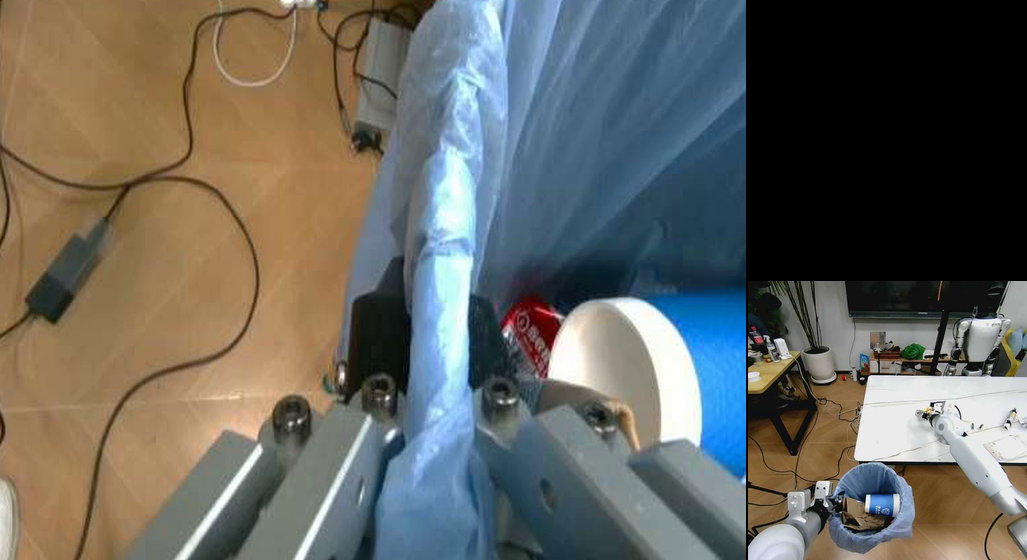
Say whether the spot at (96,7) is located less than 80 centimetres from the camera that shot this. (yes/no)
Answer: no
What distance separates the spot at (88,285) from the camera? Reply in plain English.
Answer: From where the picture was taken, the spot at (88,285) is about 87 centimetres away.
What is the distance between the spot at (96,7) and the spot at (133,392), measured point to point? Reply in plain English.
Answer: The real-world distance between the spot at (96,7) and the spot at (133,392) is approximately 71 centimetres.
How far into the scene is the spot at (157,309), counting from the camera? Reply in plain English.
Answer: The camera is separated from the spot at (157,309) by 88 centimetres.
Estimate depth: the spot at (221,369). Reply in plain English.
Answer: The depth of the spot at (221,369) is 87 centimetres.
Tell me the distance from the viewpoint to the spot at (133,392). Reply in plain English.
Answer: The estimated depth of the spot at (133,392) from the camera is 83 centimetres.
